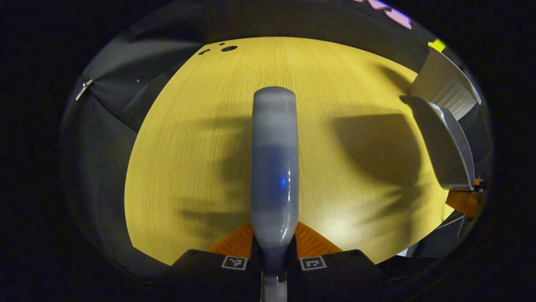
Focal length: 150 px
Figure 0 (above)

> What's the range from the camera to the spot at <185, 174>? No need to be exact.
Approx. 0.18 meters
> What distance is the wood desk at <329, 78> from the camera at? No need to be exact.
Approx. 0.23 meters
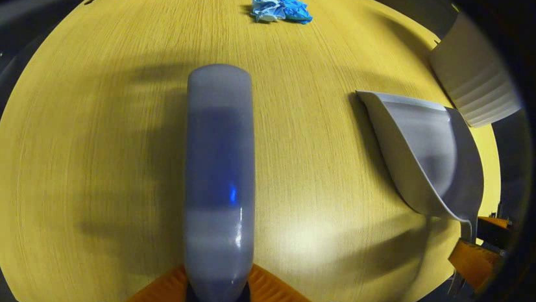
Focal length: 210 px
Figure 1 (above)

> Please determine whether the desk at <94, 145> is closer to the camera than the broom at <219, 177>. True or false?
False
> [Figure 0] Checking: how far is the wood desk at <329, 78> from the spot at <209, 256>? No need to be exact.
Approx. 0.33 meters
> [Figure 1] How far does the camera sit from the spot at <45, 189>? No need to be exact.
Approx. 0.10 meters
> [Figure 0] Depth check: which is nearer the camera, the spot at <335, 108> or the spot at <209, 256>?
The spot at <209, 256>
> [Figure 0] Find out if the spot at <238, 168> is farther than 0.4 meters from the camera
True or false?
False
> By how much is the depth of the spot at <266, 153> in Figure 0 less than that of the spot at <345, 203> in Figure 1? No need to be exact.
0.06 meters
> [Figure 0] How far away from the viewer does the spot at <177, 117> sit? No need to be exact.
Approx. 0.22 meters
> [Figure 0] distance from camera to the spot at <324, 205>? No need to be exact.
Approx. 0.15 meters
